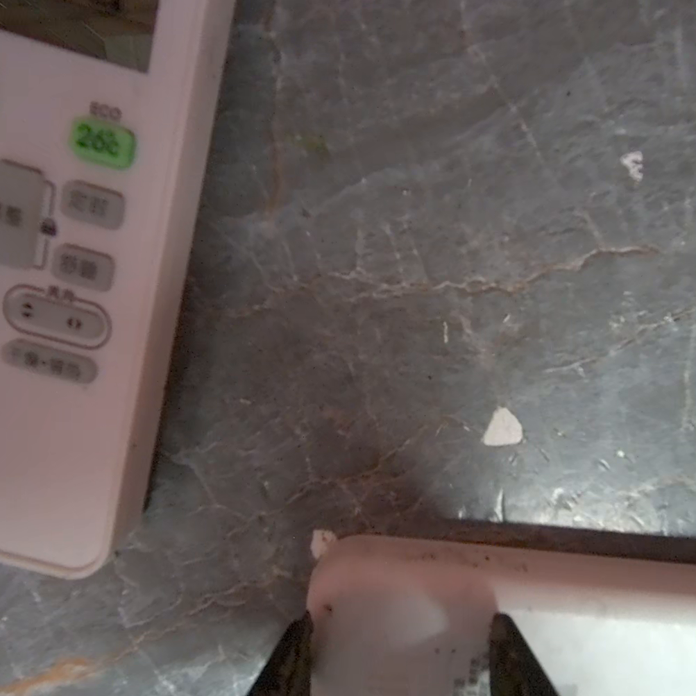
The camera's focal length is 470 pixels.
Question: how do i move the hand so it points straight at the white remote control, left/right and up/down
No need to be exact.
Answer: Roughly 6 cm left and 9 cm up.

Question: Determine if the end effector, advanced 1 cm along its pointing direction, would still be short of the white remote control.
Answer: Yes

